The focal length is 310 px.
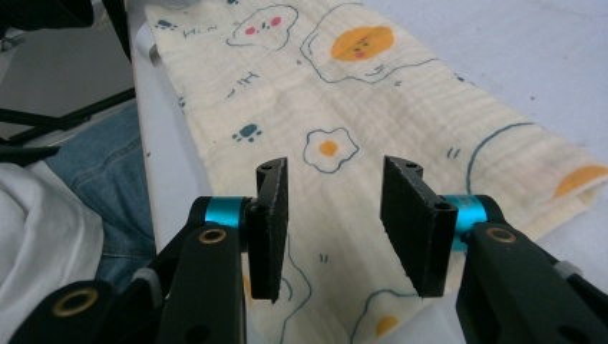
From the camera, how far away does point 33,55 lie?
1865 mm

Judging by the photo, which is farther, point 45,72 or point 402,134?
point 45,72

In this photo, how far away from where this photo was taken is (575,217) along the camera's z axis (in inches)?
4.63

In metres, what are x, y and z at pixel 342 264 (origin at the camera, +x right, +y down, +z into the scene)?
(0.015, 0.037, 0.122)

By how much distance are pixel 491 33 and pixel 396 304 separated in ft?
0.563

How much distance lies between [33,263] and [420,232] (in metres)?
0.271

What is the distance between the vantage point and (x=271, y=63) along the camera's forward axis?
8.17 inches

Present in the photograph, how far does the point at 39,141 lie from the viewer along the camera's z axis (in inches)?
52.43

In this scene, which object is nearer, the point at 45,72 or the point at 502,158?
the point at 502,158

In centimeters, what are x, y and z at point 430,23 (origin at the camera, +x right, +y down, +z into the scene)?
(8.4, -9.8, 20.5)

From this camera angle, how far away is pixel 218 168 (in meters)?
0.166

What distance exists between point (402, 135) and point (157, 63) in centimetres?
21.5

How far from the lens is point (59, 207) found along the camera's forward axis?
0.877 ft

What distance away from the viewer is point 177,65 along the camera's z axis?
227 mm

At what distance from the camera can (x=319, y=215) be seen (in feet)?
0.454

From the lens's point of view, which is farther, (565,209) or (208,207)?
(565,209)

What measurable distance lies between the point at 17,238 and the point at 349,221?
0.244 metres

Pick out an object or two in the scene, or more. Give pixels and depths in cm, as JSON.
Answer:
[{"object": "cloth", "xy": [359, 92], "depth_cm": 16.6}]
